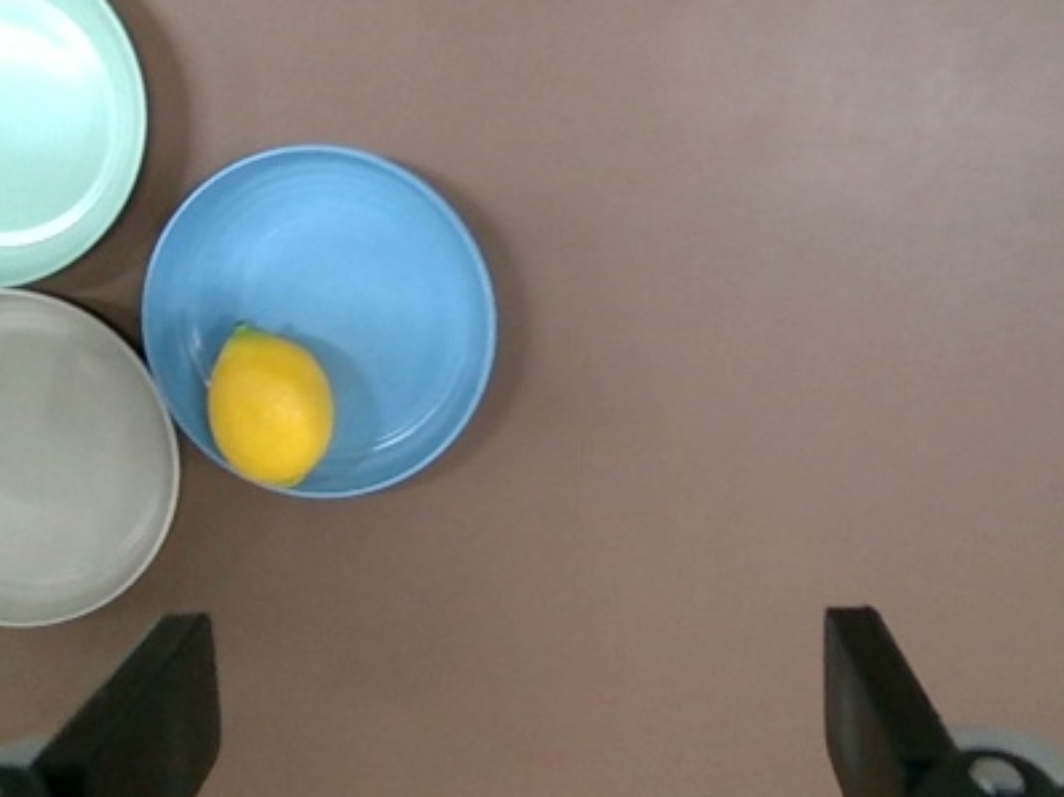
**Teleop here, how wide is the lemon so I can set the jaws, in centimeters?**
6.8 centimeters

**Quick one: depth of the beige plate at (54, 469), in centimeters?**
60.7 centimeters

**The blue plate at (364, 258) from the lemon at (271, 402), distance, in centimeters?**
9.6 centimeters

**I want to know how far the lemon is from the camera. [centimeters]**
53.5 centimeters

